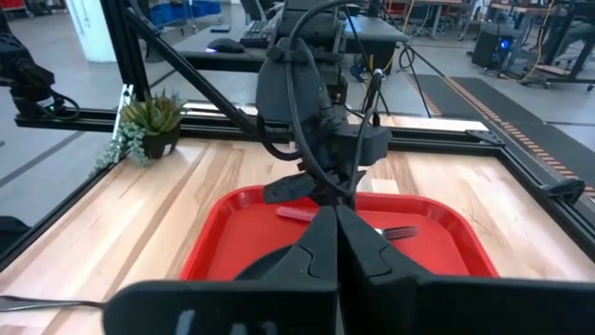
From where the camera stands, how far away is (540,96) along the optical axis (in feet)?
11.35

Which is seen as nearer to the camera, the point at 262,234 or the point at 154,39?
the point at 262,234

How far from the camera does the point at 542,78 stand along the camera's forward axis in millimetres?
3769

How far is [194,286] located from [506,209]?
0.55 meters

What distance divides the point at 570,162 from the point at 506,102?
1.20 meters

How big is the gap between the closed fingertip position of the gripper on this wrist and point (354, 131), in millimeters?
230

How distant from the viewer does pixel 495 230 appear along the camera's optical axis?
0.43m

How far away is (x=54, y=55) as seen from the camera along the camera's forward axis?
3.74m

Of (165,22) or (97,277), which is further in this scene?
(165,22)

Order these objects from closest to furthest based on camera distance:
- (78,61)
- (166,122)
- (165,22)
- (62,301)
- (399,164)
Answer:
1. (62,301)
2. (166,122)
3. (399,164)
4. (78,61)
5. (165,22)

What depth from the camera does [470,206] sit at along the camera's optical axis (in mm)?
475

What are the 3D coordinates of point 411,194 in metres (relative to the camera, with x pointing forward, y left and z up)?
(0.458, -0.168, -0.036)

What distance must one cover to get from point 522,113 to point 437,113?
2.906ft

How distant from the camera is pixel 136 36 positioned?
0.53m

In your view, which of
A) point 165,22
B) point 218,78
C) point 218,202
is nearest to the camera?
point 218,202

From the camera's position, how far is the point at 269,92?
0.907 ft

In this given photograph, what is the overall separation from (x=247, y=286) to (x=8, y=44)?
2.584ft

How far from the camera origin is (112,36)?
0.52 metres

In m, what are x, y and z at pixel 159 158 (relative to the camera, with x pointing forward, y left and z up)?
(0.554, 0.260, 0.023)

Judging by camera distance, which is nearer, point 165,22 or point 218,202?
point 218,202

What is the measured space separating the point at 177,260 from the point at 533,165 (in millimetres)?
615

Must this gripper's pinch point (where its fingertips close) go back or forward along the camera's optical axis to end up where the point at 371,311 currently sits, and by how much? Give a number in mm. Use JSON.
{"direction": "back", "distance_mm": 46}

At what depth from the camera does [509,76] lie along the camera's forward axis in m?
4.05

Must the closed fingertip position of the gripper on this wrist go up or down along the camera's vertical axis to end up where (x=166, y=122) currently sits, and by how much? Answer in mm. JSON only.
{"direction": "up", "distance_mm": 101}

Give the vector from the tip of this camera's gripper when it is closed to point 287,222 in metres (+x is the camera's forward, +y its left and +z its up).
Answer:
(0.318, 0.029, -0.055)

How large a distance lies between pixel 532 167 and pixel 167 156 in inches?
26.17

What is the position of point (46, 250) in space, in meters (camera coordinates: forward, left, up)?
(0.369, 0.314, -0.098)
